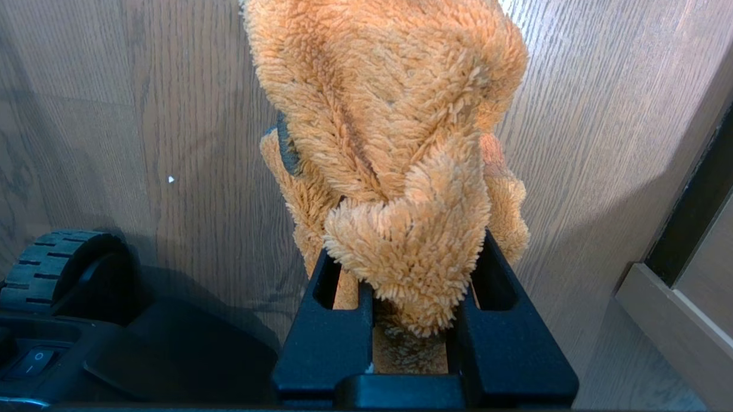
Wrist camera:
* **distance camera to the point at (674, 73):** 34.7 cm.
* **the point at (730, 40) depth from viewpoint:** 33.6 cm.
* **range offset the point at (239, 319) behind the point at (530, 178):** 9.4 cm.
